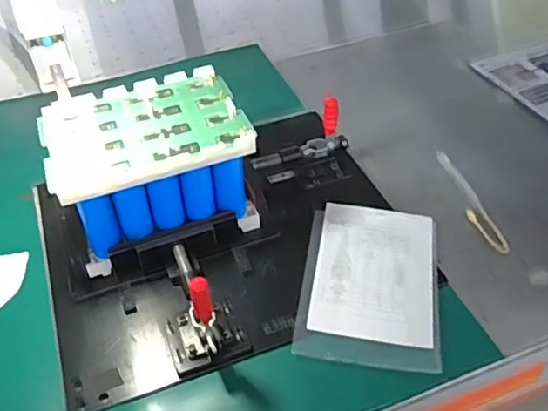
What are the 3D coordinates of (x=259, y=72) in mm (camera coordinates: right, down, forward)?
(-28, -246, 1025)

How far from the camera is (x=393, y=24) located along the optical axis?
6.097 ft

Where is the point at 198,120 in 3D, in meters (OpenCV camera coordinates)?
(-0.097, -0.108, 0.704)

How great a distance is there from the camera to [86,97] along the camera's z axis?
0.727 meters

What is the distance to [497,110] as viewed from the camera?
0.957 m

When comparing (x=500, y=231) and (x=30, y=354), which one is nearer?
(x=30, y=354)

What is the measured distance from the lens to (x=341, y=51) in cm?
106.4

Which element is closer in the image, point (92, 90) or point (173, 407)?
point (173, 407)

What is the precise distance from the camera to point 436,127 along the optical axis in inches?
37.17

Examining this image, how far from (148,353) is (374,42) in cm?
73.2

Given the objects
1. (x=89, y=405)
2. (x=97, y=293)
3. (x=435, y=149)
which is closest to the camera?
(x=89, y=405)

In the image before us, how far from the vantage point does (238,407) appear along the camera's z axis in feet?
2.016

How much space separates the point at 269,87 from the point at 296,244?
35.9cm

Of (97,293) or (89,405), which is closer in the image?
(89,405)

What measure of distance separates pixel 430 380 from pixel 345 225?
234 millimetres

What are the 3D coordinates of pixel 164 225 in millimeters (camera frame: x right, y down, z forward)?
(-143, 26, 721)

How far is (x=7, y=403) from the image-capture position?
617 mm

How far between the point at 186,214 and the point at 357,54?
0.520 metres

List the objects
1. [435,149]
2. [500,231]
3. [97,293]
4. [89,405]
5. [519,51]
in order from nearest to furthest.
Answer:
[89,405]
[97,293]
[500,231]
[435,149]
[519,51]

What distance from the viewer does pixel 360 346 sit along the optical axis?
2.157 ft

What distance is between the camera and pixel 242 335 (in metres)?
0.660

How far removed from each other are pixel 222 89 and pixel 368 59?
0.419m

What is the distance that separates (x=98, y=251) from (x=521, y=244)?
1.816 ft
